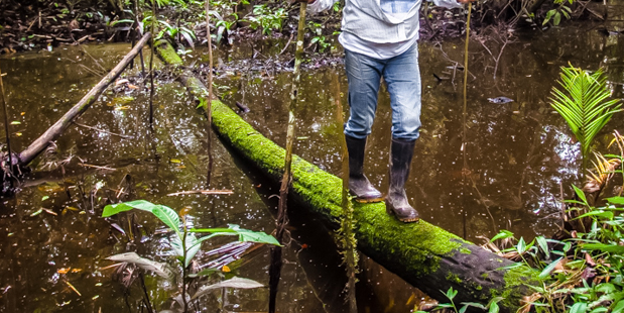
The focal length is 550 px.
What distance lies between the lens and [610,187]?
137 inches

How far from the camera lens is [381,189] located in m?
3.95

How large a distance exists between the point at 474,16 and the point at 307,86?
3659mm

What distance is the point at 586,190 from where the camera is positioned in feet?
9.22

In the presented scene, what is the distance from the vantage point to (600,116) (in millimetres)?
2524

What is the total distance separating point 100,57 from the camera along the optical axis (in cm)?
746

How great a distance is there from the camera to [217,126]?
4673mm

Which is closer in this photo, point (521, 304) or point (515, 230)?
point (521, 304)

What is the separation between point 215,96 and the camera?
579 centimetres

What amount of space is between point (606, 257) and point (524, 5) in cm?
698

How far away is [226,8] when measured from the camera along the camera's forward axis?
7051 millimetres

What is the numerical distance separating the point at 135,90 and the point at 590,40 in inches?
255

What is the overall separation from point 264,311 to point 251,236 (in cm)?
113

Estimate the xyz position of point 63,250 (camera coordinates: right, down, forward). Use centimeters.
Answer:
(-136, 51, 337)

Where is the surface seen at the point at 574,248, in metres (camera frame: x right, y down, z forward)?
(1.11, 0.39, 2.24)

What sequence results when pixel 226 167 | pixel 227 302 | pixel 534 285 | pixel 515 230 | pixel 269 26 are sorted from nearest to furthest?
1. pixel 534 285
2. pixel 227 302
3. pixel 515 230
4. pixel 226 167
5. pixel 269 26

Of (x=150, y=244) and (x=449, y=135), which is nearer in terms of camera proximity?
(x=150, y=244)

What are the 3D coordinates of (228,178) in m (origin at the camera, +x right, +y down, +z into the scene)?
(-0.60, 0.15, 4.30)

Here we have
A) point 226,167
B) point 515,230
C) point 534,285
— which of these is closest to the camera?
point 534,285

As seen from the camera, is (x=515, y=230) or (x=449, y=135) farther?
(x=449, y=135)

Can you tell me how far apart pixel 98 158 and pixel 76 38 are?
4.22 m

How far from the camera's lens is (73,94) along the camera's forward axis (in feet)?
20.0

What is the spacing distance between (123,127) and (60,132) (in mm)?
795
